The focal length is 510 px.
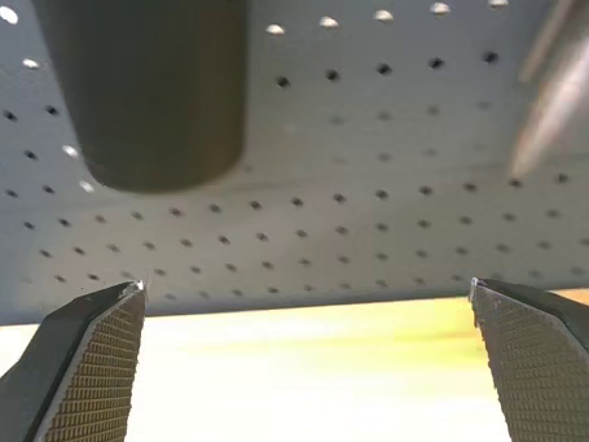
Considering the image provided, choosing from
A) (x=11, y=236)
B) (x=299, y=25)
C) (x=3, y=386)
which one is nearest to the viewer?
(x=3, y=386)

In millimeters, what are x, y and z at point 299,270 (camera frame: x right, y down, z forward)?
(3, 32, 328)

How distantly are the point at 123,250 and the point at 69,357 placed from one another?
26.6 centimetres

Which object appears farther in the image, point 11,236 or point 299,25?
point 11,236

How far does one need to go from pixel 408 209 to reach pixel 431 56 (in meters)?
0.09

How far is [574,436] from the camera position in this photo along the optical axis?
0.07m

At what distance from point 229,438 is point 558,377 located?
0.761ft

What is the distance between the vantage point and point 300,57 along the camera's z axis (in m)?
0.23

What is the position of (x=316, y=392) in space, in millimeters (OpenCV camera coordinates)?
(12, 98, 287)

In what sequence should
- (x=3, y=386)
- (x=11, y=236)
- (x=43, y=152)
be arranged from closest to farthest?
(x=3, y=386) → (x=43, y=152) → (x=11, y=236)

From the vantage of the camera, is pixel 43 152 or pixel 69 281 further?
pixel 69 281

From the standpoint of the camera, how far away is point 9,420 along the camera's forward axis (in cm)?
5.7

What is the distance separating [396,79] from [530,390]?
0.18 metres

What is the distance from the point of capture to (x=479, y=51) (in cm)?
22.7

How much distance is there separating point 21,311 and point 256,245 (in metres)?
0.20

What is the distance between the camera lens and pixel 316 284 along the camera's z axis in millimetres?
336

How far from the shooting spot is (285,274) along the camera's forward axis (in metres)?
0.33

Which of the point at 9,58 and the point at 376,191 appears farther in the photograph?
the point at 376,191

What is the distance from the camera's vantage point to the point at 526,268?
31.5cm

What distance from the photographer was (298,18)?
0.22 meters

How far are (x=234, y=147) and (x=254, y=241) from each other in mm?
128

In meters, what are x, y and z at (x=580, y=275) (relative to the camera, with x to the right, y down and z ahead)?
(0.174, 0.033, 0.316)

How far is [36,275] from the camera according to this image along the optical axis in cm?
34.0
